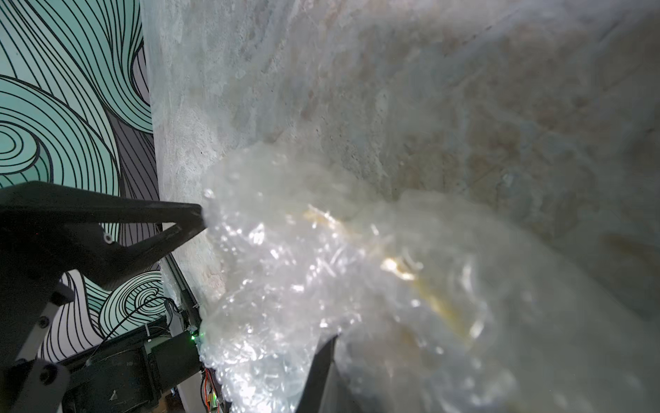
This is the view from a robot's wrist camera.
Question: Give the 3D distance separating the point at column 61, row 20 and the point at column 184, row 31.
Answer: approx 28.5 cm

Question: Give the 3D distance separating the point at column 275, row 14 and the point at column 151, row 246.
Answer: approx 16.3 cm

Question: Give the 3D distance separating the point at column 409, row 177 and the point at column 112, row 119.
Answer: approx 57.1 cm

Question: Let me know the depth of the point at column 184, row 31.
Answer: Roughly 25.1 cm.

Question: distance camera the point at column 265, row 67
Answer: The point at column 265, row 67 sits about 15.8 cm away.

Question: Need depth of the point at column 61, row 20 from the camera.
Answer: Around 35.9 cm.

